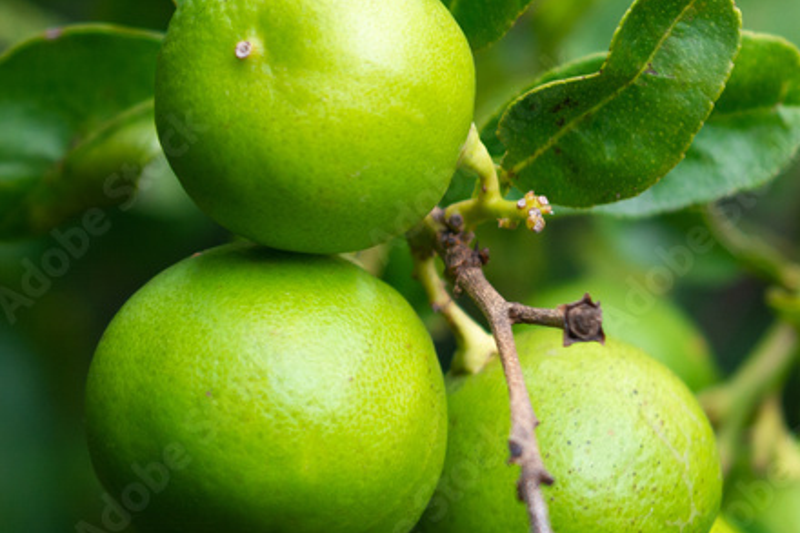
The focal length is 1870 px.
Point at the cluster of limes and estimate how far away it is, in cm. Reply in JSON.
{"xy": [371, 382], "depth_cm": 23.7}
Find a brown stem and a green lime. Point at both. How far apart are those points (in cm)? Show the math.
Brown stem: pixel (522, 410), depth ≈ 22.9 cm
Green lime: pixel (268, 417), depth ≈ 23.4 cm
Offset in the image plane ≈ 3.1 cm
Depth offset = 23.4 - 22.9 = 0.5 cm
Distance = sqrt(offset in the image plane^2 + depth offset^2) = sqrt(3.1^2 + 0.5^2) = 3.1 cm
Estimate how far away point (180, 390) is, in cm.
23.6
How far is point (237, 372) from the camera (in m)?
0.234
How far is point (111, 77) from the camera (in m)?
0.286
